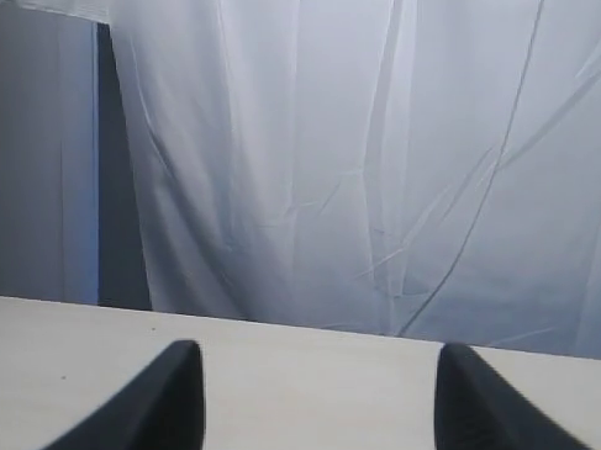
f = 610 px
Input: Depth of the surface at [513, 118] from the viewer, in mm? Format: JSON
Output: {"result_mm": 748}
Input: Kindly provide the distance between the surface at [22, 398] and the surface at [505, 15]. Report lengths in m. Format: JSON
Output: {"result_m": 0.647}
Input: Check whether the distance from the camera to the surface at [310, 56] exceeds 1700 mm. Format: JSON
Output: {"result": false}
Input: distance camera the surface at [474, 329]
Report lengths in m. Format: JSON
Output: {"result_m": 0.824}
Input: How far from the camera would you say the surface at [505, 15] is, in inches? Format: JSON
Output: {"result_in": 28.3}
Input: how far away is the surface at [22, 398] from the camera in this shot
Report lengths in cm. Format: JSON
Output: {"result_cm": 51.0}
